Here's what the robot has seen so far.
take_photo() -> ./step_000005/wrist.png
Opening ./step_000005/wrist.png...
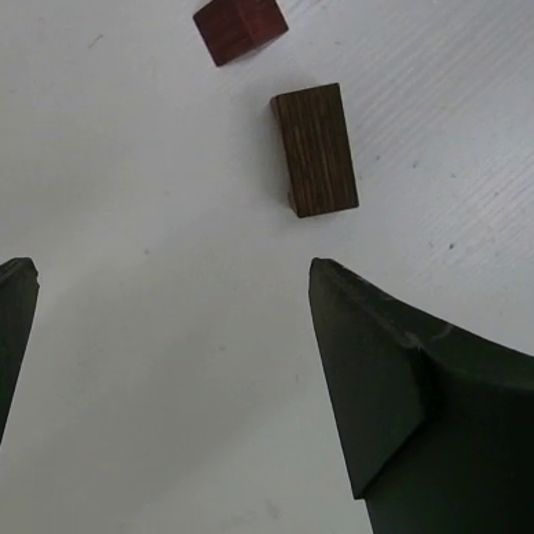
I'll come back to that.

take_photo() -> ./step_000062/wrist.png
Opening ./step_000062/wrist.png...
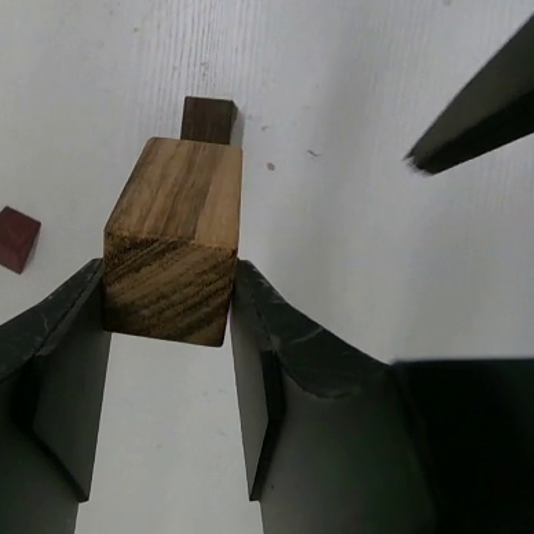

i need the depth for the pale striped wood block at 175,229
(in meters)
0.124 m
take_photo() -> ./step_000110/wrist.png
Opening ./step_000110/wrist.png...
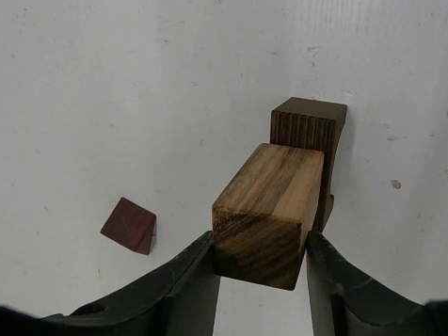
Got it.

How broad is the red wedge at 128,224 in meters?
0.034 m
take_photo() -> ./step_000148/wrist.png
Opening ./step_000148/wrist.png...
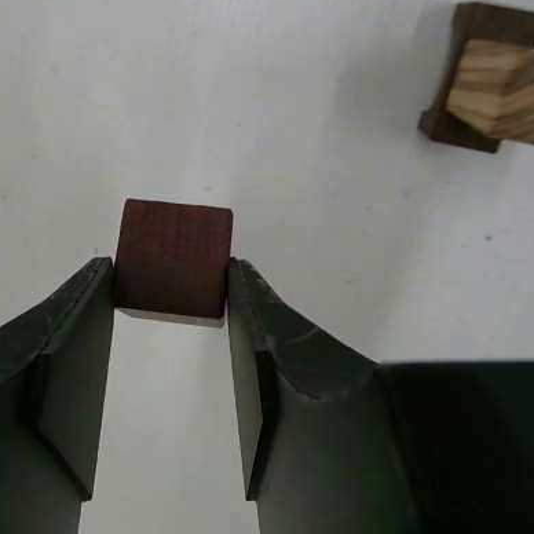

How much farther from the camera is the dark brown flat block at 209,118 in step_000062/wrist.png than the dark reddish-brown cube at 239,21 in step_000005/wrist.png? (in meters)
0.065 m
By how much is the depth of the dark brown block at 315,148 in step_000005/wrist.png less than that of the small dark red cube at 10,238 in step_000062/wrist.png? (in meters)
0.110 m
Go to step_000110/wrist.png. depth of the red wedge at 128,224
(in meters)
0.256 m
